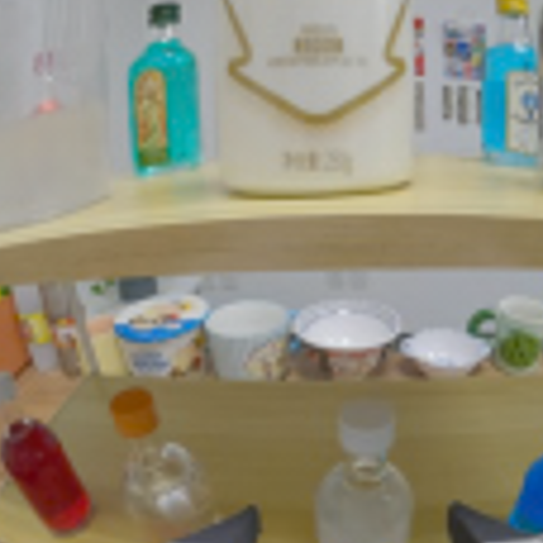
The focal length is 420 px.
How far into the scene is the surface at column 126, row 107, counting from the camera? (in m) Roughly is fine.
The distance between the lens and the surface at column 126, row 107 is 1.76 metres.
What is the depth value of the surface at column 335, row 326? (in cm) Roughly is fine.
From where the picture was taken, the surface at column 335, row 326 is about 60 centimetres away.
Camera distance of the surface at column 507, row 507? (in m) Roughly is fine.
The depth of the surface at column 507, row 507 is 0.17 metres.
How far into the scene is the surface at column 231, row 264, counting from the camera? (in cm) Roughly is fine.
Seen from the camera, the surface at column 231, row 264 lies at a depth of 8 centimetres.
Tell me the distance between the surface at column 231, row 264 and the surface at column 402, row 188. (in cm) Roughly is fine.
distance from the surface at column 231, row 264 to the surface at column 402, row 188 is roughly 5 centimetres
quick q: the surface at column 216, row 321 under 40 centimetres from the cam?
No
